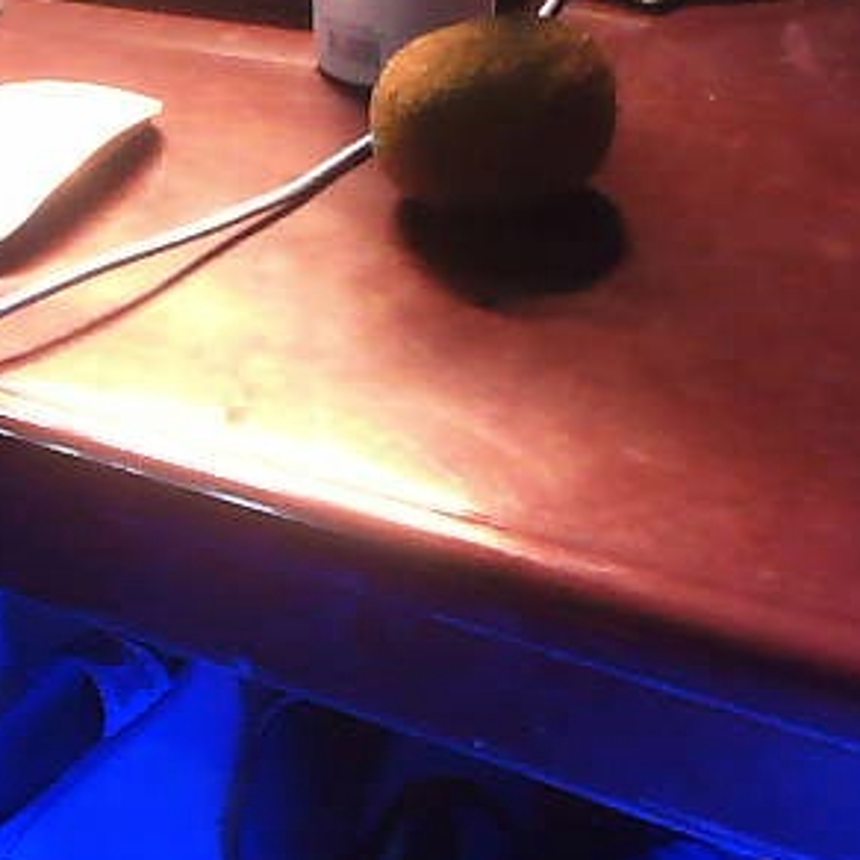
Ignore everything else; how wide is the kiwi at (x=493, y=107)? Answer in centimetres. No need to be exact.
Something like 7 centimetres.
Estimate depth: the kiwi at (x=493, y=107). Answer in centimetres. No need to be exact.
Roughly 37 centimetres from the viewpoint.
